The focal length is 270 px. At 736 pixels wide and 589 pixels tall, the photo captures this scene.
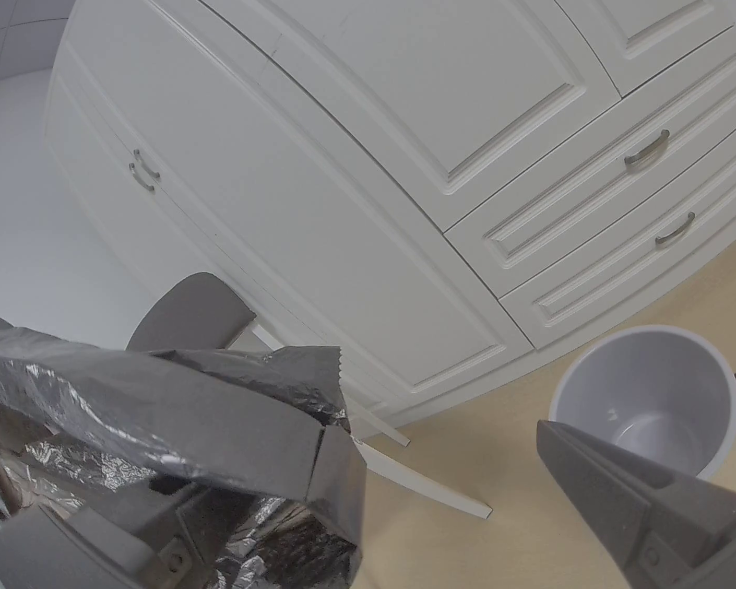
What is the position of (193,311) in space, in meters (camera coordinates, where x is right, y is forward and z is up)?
(-0.422, 0.600, -0.041)

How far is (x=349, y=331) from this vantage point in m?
0.655

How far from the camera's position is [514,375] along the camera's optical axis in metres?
0.625

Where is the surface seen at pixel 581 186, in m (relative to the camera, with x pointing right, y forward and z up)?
(0.355, 0.351, 0.185)

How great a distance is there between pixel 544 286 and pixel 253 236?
0.621 metres

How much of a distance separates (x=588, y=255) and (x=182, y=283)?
89.3 centimetres

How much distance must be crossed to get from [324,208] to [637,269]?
25.55 inches

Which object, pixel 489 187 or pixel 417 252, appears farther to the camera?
pixel 417 252

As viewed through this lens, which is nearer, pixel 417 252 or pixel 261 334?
pixel 417 252

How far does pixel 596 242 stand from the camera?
39.1 centimetres

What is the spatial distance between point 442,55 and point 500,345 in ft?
1.919

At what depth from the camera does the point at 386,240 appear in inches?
19.82

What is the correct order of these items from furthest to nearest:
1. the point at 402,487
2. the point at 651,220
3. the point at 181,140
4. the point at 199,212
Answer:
the point at 402,487, the point at 199,212, the point at 181,140, the point at 651,220

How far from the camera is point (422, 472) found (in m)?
0.658

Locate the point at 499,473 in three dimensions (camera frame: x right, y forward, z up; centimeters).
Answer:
(28.0, 48.7, -40.1)

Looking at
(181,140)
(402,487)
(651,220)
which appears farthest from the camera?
(402,487)

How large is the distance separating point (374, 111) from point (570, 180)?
13.61 inches

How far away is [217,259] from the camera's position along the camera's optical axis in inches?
24.85

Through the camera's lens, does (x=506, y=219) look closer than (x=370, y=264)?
Yes

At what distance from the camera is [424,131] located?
38.3cm

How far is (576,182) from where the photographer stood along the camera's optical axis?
35.3 centimetres

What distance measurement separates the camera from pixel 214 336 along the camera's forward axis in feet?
1.999

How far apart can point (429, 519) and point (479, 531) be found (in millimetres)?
143
